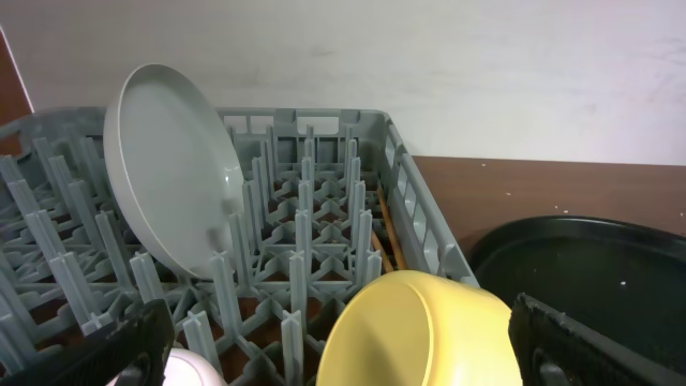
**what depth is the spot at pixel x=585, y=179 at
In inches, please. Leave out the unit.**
22.5

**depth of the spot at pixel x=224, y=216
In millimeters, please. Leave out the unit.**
367

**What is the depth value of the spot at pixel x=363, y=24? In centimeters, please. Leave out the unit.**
53.1

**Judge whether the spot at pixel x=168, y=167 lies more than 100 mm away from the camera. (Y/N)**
Y

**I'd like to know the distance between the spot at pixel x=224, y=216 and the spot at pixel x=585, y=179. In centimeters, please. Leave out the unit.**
56.5

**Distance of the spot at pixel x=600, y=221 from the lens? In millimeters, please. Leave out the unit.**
420

